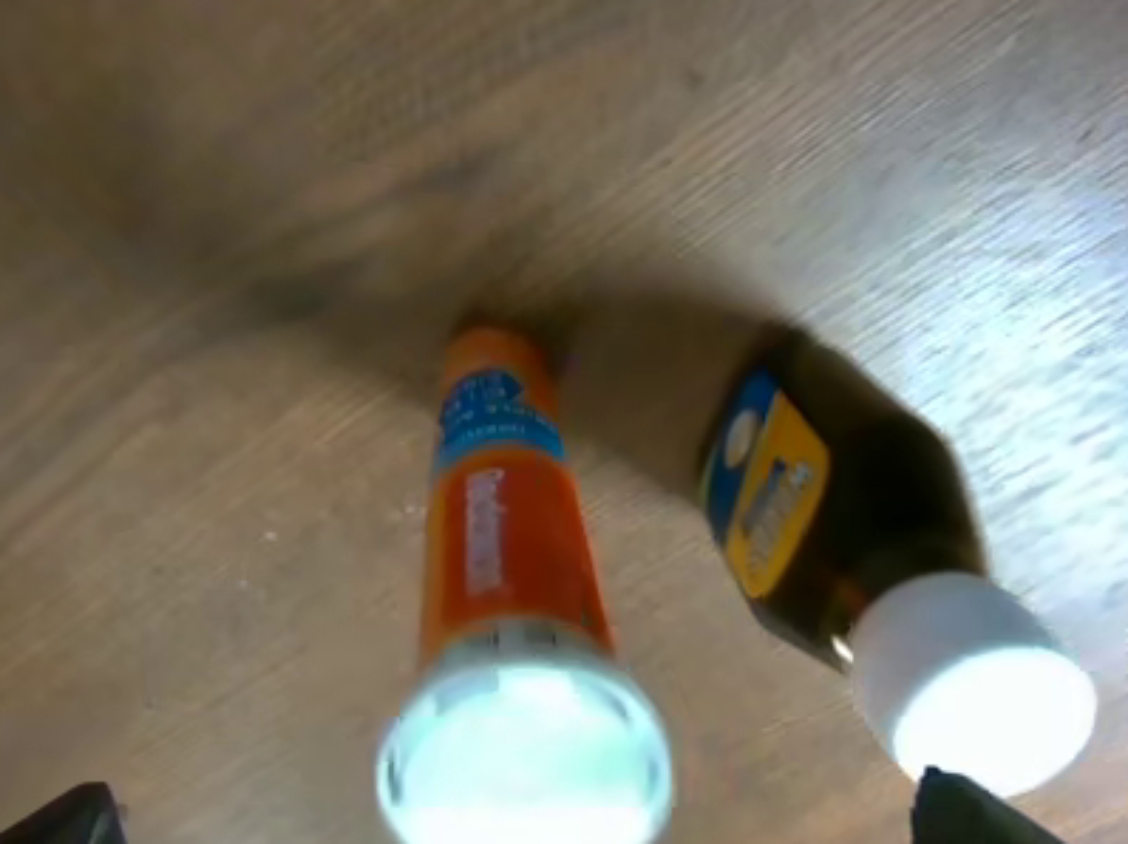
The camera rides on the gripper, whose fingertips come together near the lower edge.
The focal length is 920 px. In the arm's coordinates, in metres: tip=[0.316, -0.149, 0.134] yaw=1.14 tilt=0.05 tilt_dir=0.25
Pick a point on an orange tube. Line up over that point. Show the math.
Orange tube: at (497, 545)
Going straight down, the gripper lands at: (478, 773)
Offset right in the image ≈ 0.004 m
Offset up in the image ≈ 0.012 m
Image right, in the arm's axes = (cos(yaw), sin(yaw)) = (cos(1.14), sin(1.14)) = (0.418, 0.909)
Image up, in the arm's axes = (-sin(yaw), cos(yaw)) = (-0.909, 0.418)
Move = offset right · image right + offset up · image up = 0.004 · (0.418, 0.909) + 0.012 · (-0.909, 0.418) = (-0.009, 0.009) m
New position = tip + move = (0.316, -0.149) + (-0.009, 0.009) = (0.307, -0.140) m
Length of the move = √((-0.009)² + 0.009²) = 0.013 m
Lined up before moving (within 0.02 m)? 0.013 < 0.02, so yes
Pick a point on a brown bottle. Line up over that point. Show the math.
Brown bottle: at (846, 531)
Going straight down, the gripper lands at: (478, 773)
Offset right in the image ≈ 0.066 m
Offset up in the image ≈ -0.004 m
Image right, in the arm's axes = (cos(yaw), sin(yaw)) = (cos(1.14), sin(1.14)) = (0.418, 0.909)
Image up, in the arm's axes = (-sin(yaw), cos(yaw)) = (-0.909, 0.418)
Move = offset right · image right + offset up · image up = 0.066 · (0.418, 0.909) + (-0.004) · (-0.909, 0.418) = (0.031, 0.058) m
New position = tip + move = (0.316, -0.149) + (0.031, 0.058) = (0.347, -0.091) m
Length of the move = √(0.031² + 0.058²) = 0.066 m
Lined up before moving (within 0.02 m)? 0.066 ≥ 0.02, so no
